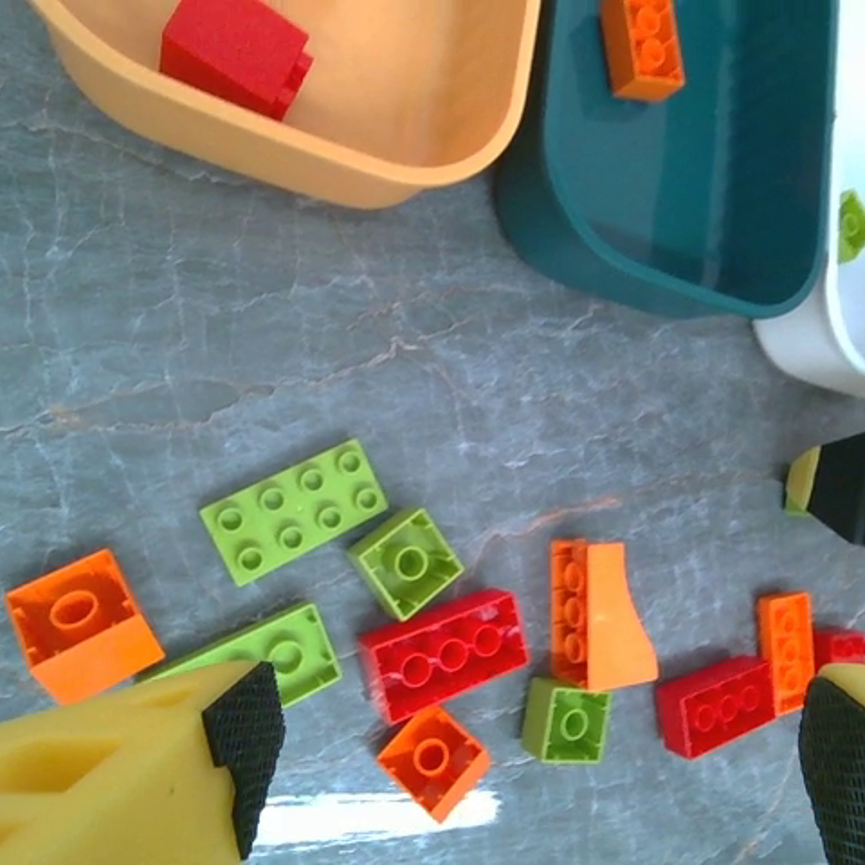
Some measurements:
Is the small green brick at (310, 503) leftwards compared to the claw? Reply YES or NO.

YES

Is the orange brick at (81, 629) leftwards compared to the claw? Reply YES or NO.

YES

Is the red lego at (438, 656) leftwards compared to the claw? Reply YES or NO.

YES

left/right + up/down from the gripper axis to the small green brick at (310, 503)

3.5 in left, then 2.7 in down

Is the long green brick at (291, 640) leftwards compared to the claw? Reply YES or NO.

YES

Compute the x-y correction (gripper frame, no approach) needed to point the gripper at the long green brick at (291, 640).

3.6 in left, then 4.3 in down

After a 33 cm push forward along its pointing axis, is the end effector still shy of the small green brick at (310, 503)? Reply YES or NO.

NO

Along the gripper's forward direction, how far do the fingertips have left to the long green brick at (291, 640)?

about 5.1 in

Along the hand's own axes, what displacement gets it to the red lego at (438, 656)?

1.6 in left, then 5.0 in down, then 5.6 in forward

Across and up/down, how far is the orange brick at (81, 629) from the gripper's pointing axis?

5.6 in left, then 3.1 in down

